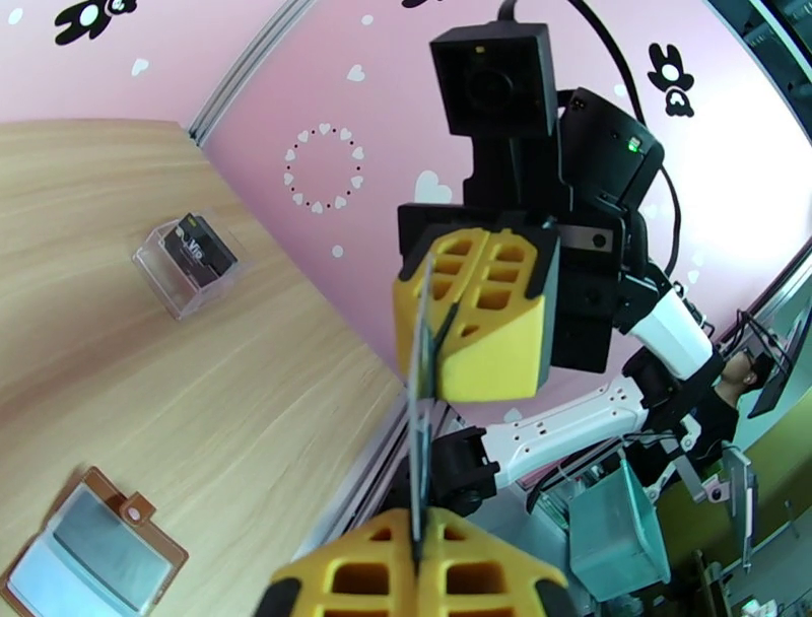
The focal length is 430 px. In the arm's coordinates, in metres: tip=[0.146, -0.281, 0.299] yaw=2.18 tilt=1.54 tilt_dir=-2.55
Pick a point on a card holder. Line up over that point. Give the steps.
Card holder: pixel (99, 557)
Going straight down, the gripper lands: below the picture
Gap right in the picture ≈ -0.054 m
Gap up in the picture ≈ 0.034 m
Picture right, in the arm's axes = (cos(yaw), sin(yaw)) = (cos(2.18), sin(2.18)) = (-0.572, 0.820)
Picture up, in the arm's axes = (-sin(yaw), cos(yaw)) = (-0.820, -0.572)
Move = gap right · picture right + gap up · picture up = -0.054 · (-0.572, 0.820) + 0.034 · (-0.820, -0.572) = (0.003, -0.064) m
Target = tip + move = (0.146, -0.281) + (0.003, -0.064) = (0.149, -0.345) m
Length of the move = √(0.003² + (-0.064)²) = 0.064 m
Lined up already (within 0.02 m)? 0.064 ≥ 0.02, so no
